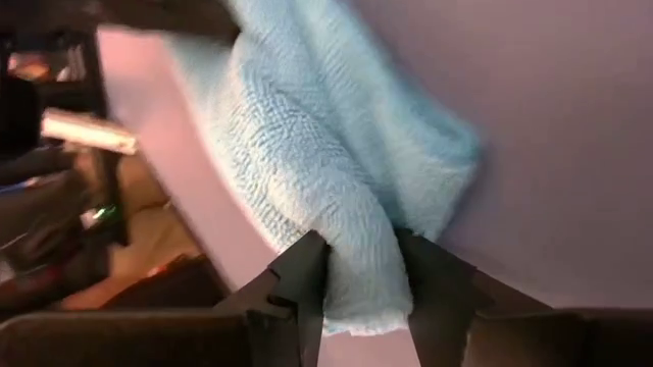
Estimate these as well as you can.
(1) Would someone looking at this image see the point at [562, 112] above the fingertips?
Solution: yes
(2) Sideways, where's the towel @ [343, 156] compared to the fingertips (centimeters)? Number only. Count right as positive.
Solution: -0.5
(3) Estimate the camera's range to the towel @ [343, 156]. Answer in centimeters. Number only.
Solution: 11.0
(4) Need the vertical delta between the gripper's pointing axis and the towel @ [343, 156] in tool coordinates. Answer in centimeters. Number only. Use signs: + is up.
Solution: +2.6
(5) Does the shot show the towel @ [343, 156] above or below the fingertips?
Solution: above
